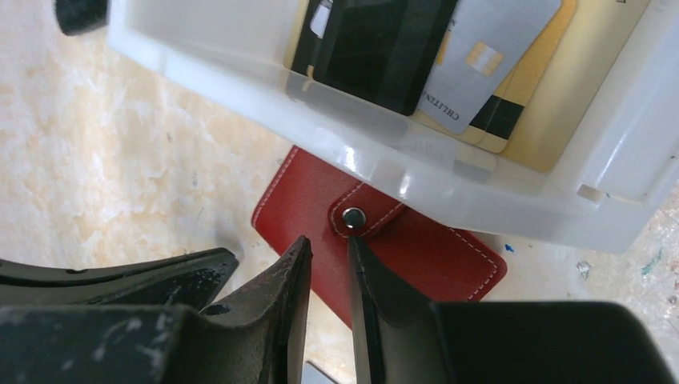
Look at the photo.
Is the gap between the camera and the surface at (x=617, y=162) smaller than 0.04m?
no

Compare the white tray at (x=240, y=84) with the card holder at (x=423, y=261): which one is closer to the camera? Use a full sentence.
Of the white tray at (x=240, y=84) and the card holder at (x=423, y=261), the lower depth value goes to the white tray.

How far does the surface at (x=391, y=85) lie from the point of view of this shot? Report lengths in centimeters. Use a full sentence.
The range from the camera to the surface at (x=391, y=85) is 14.3cm.

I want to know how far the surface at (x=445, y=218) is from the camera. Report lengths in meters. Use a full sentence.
In camera coordinates, the surface at (x=445, y=218) has a depth of 0.076m.

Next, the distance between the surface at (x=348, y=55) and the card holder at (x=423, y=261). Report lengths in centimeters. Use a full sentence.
The actual distance between the surface at (x=348, y=55) and the card holder at (x=423, y=261) is close to 9.3cm.

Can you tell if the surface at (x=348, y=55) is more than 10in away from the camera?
no

